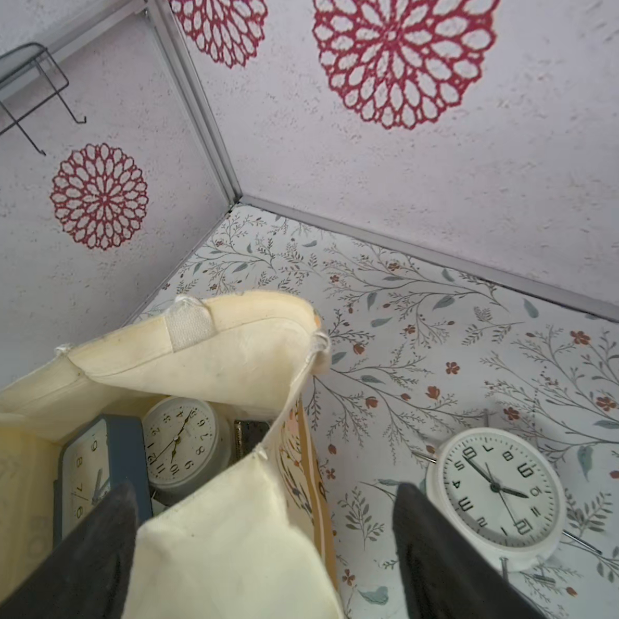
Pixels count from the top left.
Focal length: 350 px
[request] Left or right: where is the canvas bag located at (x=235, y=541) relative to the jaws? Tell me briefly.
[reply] Going by the photo, left.
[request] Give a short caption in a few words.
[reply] Clocks in and beside a cream bag
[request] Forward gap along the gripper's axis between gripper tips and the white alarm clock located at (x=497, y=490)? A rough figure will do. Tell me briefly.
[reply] About 16cm, forward only.
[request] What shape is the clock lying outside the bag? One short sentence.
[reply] The clock is round.
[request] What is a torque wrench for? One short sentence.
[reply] It tightens bolts or nuts to a set torque.
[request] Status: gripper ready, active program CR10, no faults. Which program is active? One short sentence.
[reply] The active program is CR10.
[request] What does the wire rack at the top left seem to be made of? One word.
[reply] Metal
